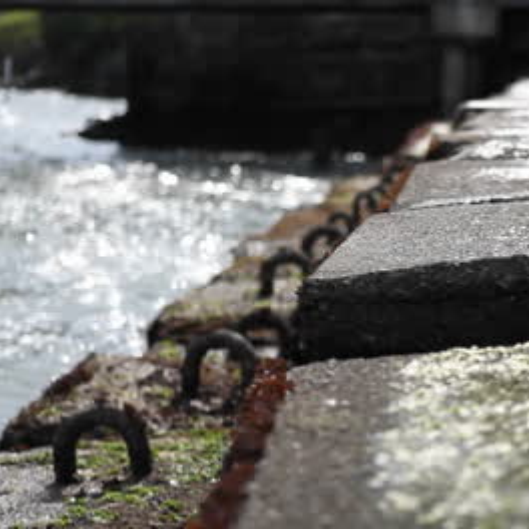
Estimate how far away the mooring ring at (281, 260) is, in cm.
587.9
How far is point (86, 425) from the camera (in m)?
2.94
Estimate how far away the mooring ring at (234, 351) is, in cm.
400.0
